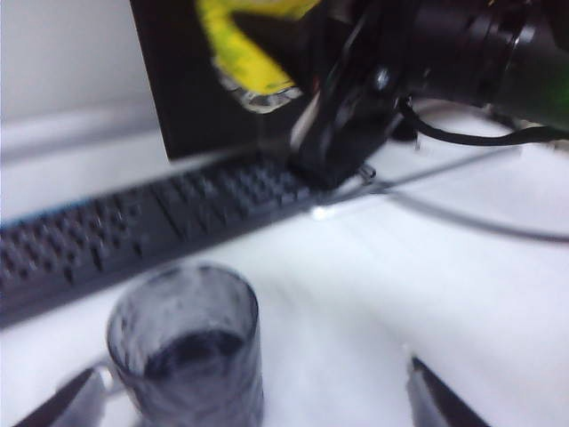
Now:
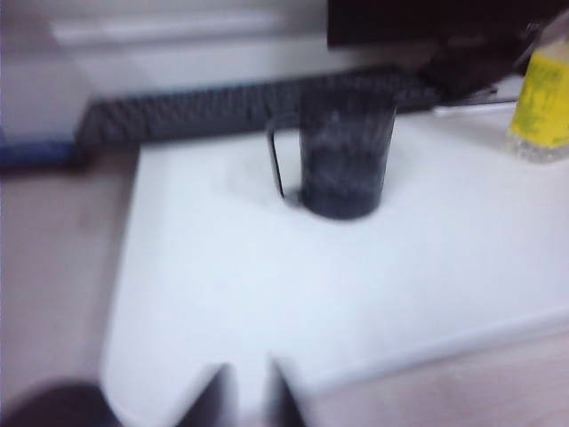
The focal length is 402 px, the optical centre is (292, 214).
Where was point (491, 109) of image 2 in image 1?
[373, 202]
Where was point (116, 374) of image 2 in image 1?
out of view
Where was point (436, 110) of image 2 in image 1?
[314, 212]
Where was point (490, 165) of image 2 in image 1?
[385, 294]
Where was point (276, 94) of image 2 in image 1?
[112, 221]
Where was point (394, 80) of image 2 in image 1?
[261, 177]
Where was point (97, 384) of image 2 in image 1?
out of view
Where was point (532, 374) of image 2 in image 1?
out of view
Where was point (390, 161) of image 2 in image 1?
[269, 311]
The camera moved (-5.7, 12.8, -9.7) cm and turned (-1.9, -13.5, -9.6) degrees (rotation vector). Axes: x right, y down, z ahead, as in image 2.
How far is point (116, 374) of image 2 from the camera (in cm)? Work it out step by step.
Match in image 1: out of view, so can't triangulate
Depth ≈ 23.7 cm
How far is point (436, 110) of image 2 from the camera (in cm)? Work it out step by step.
Match in image 1: (314, 212)
Lens distortion: small
Corrected for the turn = (314, 212) rotated by (1.9, 13.5, 9.6) degrees = (413, 210)
Disparity in y = 210 - 110 = 100 px
Pixels from centre = 210 - 214 = -4 px
Depth = (focal length × move down - pixels from centre × move ahead) / disparity = (402 × 12.8 - (-4) × (-9.7)) / 100 = (5145.6 - 38.8) / 100 = 5106.8 / 100 = 51.1 cm
